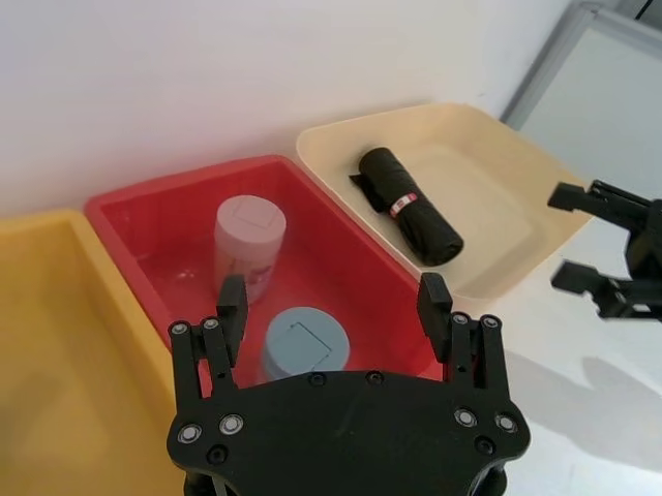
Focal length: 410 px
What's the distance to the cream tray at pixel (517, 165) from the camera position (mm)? ~581 mm
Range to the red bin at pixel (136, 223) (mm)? ~316 mm
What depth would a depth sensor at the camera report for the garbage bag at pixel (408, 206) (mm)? ~434 mm
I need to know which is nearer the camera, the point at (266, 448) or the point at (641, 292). the point at (266, 448)
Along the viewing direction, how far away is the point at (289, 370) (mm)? ~224 mm
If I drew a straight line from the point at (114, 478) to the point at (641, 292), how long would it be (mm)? ~310 mm
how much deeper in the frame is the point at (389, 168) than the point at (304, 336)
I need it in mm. ~230 mm
